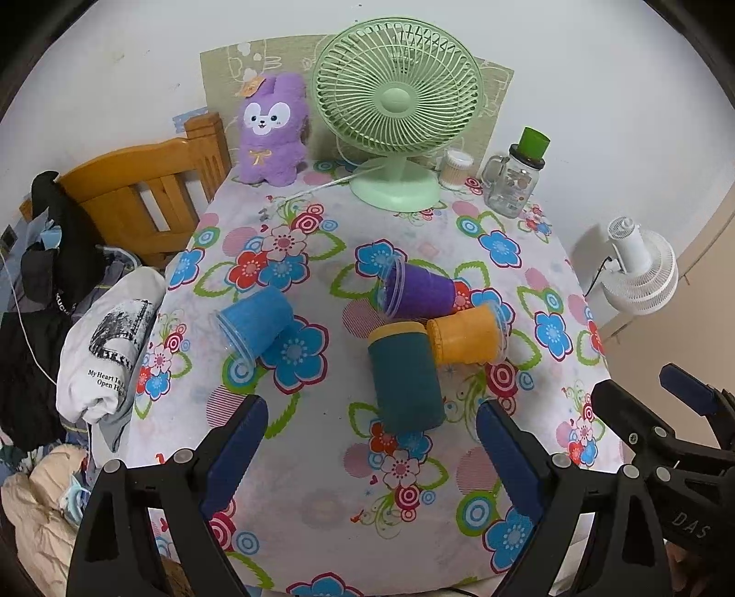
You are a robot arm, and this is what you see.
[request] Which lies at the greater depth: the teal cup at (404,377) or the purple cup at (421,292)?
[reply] The purple cup
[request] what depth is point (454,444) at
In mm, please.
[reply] 286 mm
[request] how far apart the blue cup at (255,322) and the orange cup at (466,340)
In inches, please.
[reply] 8.8 in
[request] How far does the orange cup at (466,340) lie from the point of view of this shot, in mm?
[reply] 289 mm
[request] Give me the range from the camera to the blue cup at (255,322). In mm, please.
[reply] 277 mm
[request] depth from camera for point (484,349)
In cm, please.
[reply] 28.9 cm
